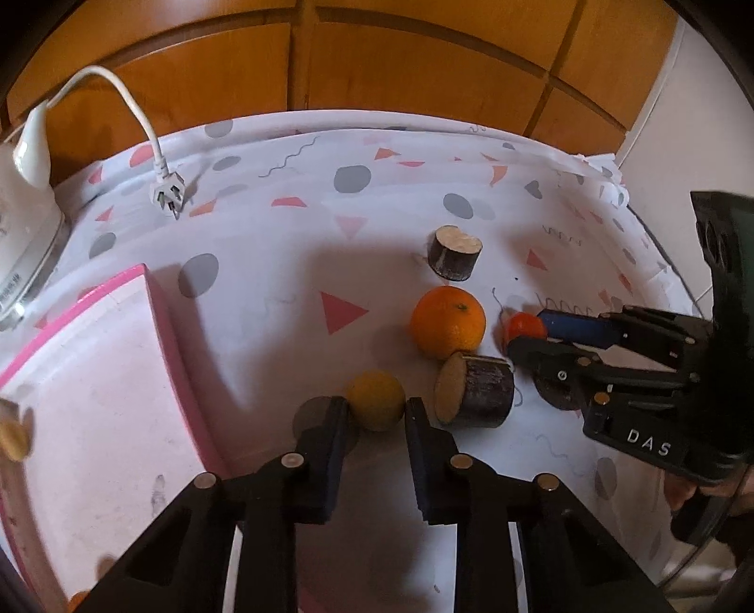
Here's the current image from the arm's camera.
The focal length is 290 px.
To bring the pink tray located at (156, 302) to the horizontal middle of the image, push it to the right.
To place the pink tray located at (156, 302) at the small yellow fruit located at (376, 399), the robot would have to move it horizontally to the right in the image.
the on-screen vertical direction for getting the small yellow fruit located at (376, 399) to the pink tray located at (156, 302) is up
